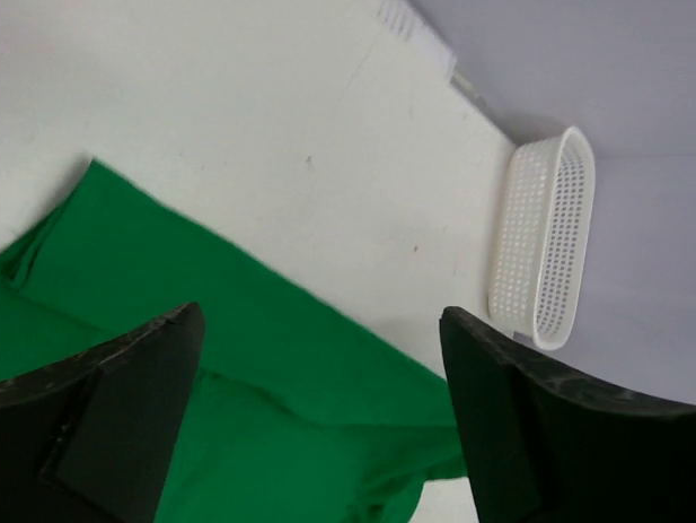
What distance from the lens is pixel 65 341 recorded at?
265 mm

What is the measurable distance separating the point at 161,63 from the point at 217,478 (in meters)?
0.320

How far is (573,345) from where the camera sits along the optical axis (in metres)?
0.836

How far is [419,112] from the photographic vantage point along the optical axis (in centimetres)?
52.6

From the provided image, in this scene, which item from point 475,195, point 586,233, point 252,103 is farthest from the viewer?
point 586,233

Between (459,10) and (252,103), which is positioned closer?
(252,103)

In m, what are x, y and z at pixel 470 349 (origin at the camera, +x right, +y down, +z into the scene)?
(0.032, 0.023, 0.116)

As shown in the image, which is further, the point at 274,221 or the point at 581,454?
the point at 274,221

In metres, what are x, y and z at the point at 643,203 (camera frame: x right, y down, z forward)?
(0.527, -0.103, 0.798)

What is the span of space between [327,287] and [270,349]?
9.1 cm

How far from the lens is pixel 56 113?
9.85 inches

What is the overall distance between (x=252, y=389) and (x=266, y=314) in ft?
0.214

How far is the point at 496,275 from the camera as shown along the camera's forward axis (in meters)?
0.713

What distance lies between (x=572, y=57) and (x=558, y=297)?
44.6cm

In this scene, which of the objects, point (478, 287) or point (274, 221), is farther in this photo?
point (478, 287)

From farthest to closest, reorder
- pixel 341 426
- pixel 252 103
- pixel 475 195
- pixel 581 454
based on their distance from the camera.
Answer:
pixel 475 195, pixel 341 426, pixel 252 103, pixel 581 454

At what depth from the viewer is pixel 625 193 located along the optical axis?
81.7 centimetres

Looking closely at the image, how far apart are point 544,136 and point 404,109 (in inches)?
14.71

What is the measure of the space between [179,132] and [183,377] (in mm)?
227

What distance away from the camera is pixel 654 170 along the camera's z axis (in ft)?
2.600

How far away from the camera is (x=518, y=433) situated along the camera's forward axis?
0.086 m

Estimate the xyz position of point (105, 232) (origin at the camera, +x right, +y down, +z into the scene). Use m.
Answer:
(-0.153, -0.019, 0.273)

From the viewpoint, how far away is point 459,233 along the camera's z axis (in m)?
0.637
